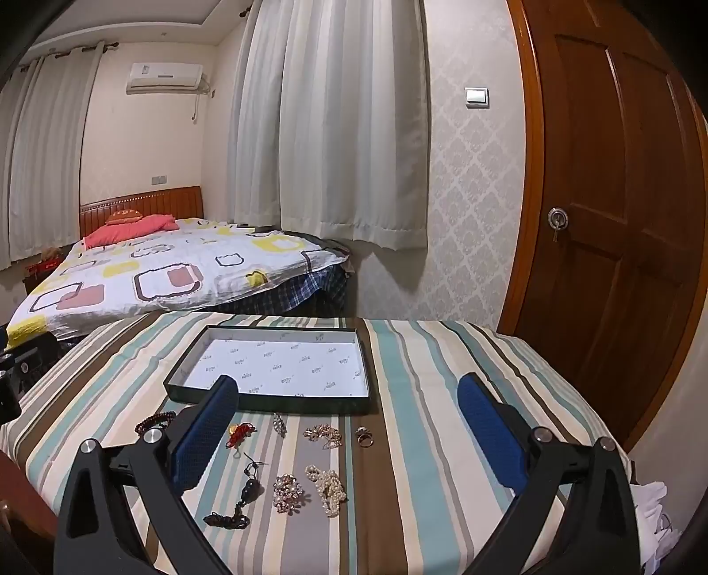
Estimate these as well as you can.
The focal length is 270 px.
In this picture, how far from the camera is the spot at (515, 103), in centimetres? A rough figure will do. 58 cm
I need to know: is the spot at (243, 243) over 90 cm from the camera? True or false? true
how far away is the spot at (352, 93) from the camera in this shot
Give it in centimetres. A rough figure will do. 91 cm
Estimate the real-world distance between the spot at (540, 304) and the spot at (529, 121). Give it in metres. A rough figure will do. 0.61 m
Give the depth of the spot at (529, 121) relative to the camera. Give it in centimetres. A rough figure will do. 57 cm
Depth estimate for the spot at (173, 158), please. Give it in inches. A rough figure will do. 84 in
